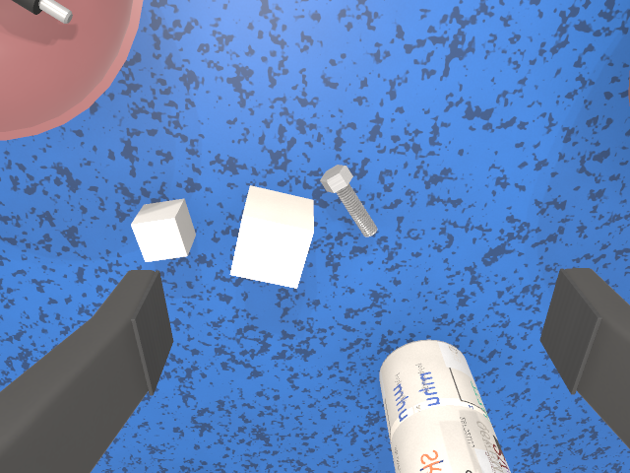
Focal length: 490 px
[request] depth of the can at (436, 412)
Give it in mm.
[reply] 239 millimetres.
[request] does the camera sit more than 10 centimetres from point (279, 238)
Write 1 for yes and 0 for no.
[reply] 1
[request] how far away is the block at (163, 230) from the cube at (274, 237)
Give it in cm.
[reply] About 5.3 centimetres apart.
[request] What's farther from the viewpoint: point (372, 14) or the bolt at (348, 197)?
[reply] The bolt at (348, 197) lies farther out.
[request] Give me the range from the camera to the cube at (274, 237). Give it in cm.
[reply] Close to 21.6 centimetres.
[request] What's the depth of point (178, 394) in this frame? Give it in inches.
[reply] 12.1 inches, roughly.
